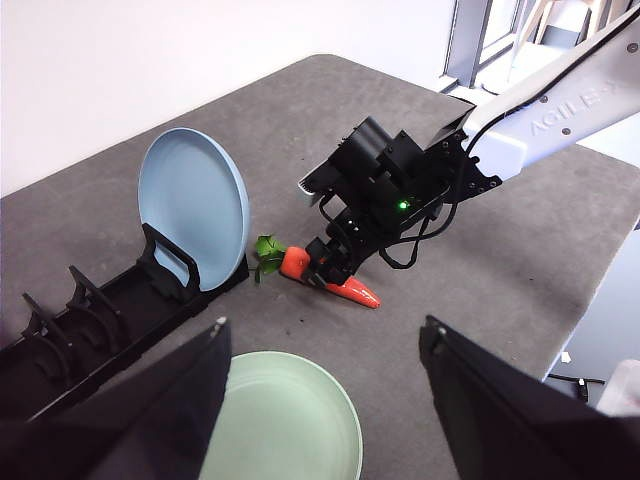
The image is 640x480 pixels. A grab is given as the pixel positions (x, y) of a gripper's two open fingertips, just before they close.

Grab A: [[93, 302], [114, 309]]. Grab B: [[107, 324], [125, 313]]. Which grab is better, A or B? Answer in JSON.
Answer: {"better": "B", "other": "too_narrow"}

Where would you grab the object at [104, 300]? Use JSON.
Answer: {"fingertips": [[91, 313], [115, 298]]}

